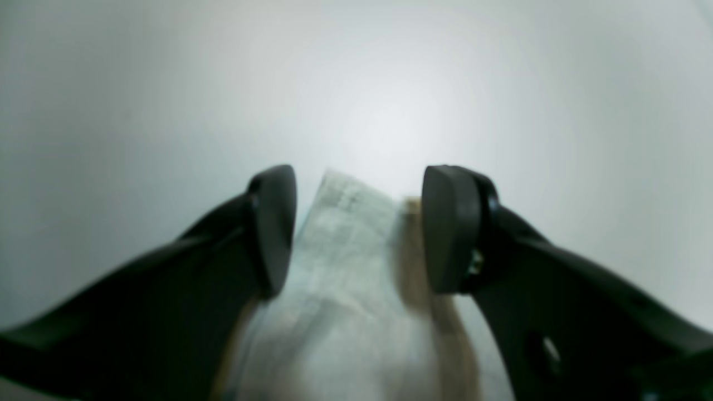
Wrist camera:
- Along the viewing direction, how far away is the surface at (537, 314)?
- 67 millimetres
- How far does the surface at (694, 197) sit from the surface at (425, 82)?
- 134 millimetres
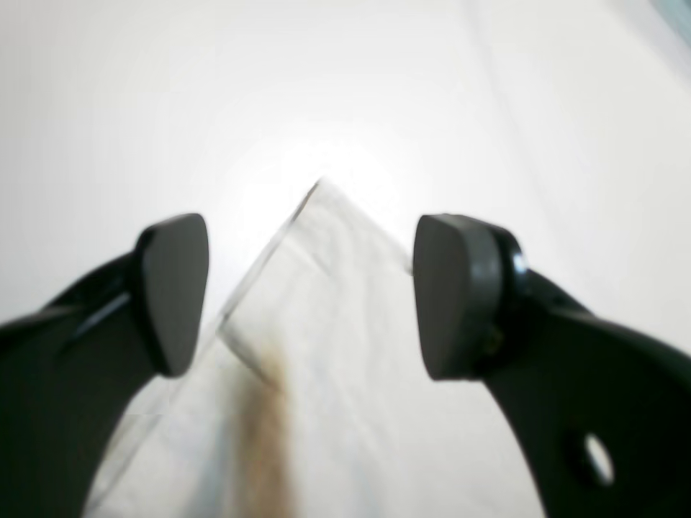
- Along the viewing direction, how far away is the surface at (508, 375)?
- 83 millimetres
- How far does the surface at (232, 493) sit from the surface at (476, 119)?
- 281 millimetres
